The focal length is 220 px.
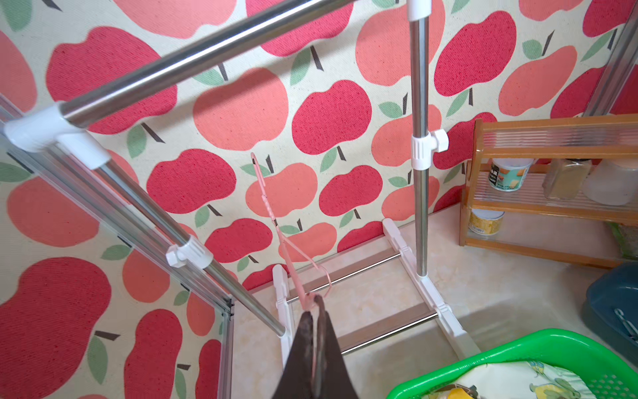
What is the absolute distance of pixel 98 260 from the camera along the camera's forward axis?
16.52 inches

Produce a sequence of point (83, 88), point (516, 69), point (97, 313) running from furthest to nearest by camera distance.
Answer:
point (516, 69)
point (97, 313)
point (83, 88)

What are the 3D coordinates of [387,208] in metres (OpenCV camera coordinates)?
(0.222, 0.038, 0.680)

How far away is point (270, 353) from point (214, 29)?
0.672 metres

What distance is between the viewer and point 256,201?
562 mm

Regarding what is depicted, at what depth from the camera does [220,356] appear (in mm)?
625

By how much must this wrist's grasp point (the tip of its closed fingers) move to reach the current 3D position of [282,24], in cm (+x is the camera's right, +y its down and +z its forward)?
(-2.9, -19.5, 10.7)

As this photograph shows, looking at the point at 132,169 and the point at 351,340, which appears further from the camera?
the point at 351,340

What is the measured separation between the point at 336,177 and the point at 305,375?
526mm

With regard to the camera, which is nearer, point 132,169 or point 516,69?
point 132,169

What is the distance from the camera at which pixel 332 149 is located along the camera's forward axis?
53.4 cm

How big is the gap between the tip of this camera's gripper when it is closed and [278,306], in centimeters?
56.6

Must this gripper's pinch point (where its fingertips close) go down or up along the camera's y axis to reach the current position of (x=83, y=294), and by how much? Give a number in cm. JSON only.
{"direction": "down", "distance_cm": 10.7}

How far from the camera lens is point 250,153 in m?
0.491

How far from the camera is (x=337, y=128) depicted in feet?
1.665

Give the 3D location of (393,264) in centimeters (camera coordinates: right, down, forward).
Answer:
(22.4, 18.4, 63.1)

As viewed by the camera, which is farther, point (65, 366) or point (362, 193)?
point (362, 193)

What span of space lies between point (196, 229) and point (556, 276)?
2.764 feet

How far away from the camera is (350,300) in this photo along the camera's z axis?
601 millimetres

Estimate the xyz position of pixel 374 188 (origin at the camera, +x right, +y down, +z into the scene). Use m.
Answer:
(0.167, -0.019, 0.626)

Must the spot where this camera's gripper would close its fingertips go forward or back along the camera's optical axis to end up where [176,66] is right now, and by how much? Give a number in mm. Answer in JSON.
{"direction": "forward", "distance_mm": 106}

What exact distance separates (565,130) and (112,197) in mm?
877

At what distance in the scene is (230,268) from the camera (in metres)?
0.664

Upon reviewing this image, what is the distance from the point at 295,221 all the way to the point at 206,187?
241 millimetres

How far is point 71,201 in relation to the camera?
1.355 ft

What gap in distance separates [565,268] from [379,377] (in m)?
0.478

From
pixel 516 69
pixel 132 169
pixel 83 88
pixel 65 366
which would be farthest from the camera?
pixel 516 69
